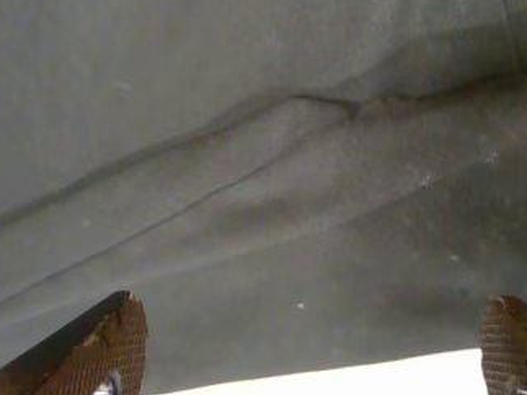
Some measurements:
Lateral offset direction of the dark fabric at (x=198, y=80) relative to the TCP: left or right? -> Left
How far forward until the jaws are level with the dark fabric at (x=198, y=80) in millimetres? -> 167 millimeters
